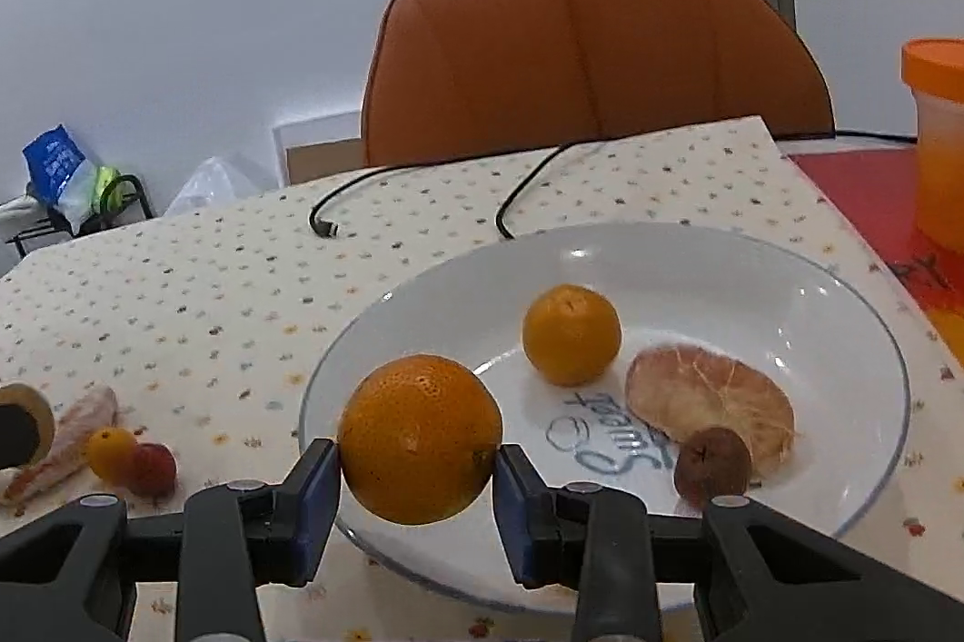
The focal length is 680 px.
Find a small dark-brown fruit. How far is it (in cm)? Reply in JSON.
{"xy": [716, 462], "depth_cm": 18.5}
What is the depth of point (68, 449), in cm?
28.0
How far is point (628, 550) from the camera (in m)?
0.08
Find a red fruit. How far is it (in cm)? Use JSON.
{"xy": [151, 470], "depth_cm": 25.3}
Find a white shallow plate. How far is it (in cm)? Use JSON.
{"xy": [746, 298], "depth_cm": 25.8}
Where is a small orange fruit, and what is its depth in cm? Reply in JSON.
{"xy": [418, 438], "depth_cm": 13.1}
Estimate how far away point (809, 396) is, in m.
0.21
